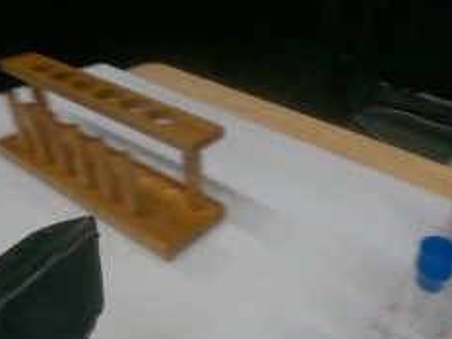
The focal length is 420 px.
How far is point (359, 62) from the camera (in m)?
1.656
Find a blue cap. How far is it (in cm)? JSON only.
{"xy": [437, 260], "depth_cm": 16.7}
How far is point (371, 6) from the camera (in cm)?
150.2
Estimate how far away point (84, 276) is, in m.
0.078
